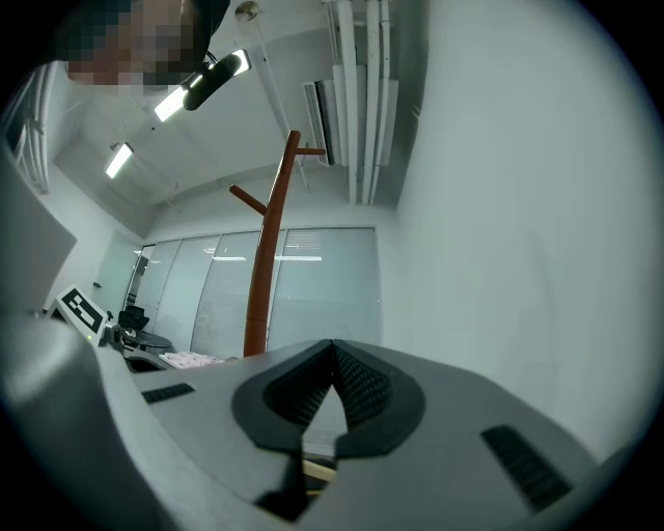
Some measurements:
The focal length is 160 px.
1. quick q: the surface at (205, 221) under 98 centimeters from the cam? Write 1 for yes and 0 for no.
0
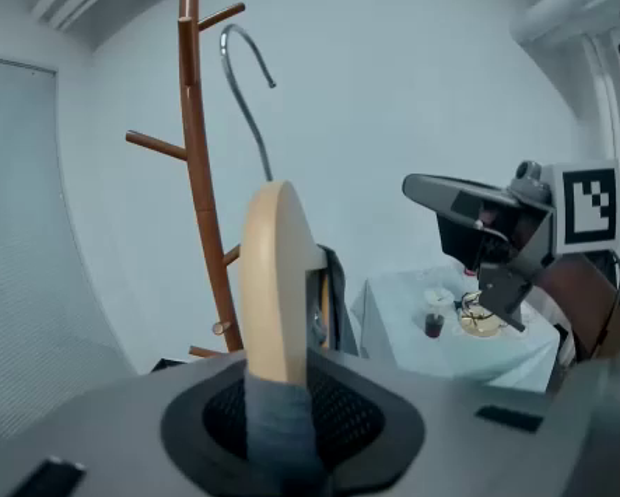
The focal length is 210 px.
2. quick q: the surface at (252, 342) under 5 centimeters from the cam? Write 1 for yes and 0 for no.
0
